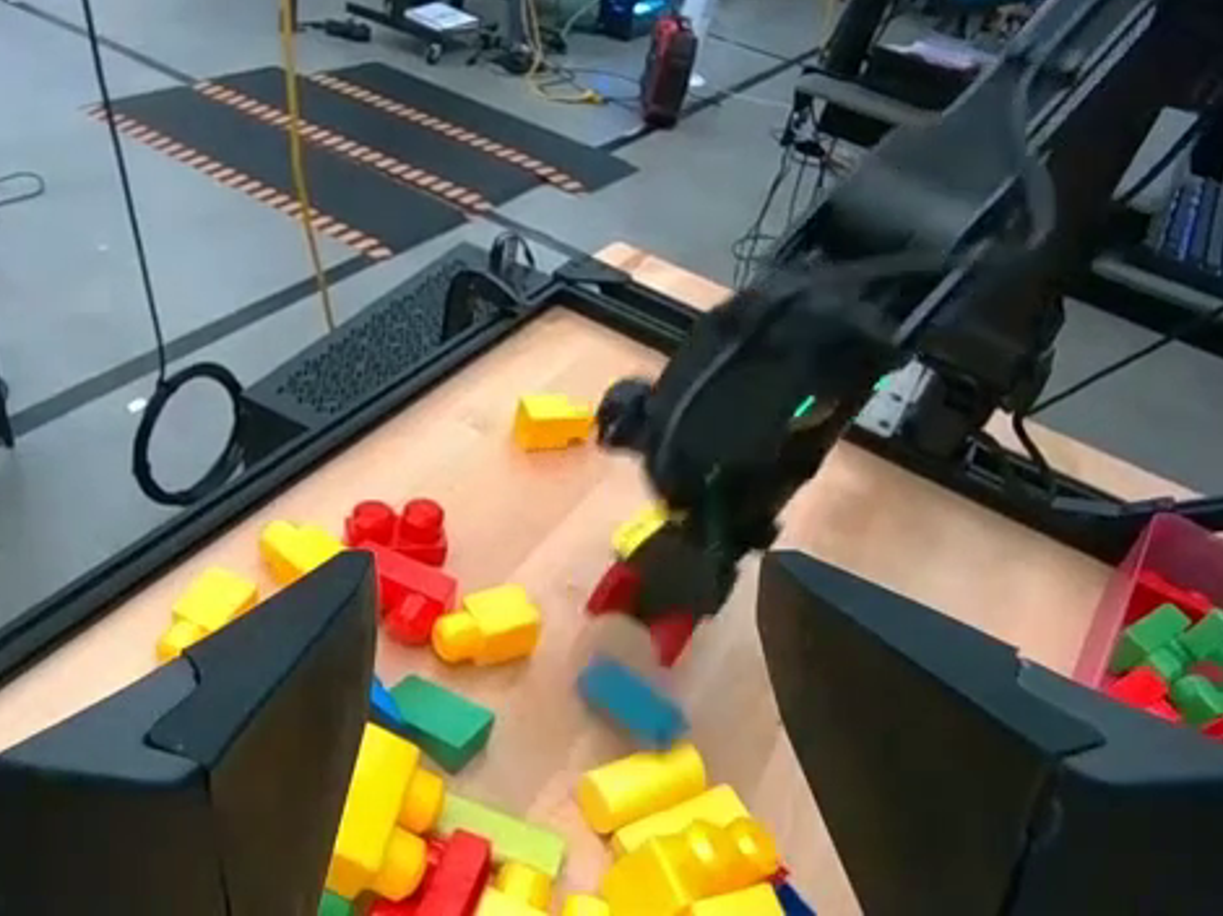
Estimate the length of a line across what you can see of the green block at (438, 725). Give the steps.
Real size ≈ 5.2 cm
Endpoints: (394, 701), (481, 748)
Size in the image = sqrt((481 - 394)^2 + (748 - 701)^2) = 99 px
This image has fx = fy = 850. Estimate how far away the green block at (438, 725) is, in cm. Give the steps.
Depth = focal length * real size / size in the image = 850 * 5.2 / 99 = 44.6 cm
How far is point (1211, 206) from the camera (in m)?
1.149
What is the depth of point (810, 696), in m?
0.092
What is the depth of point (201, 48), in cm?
361.6
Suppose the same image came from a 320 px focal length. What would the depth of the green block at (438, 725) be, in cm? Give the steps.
Depth = focal length * real size / size in the image = 320 * 5.2 / 99 = 16.8 cm
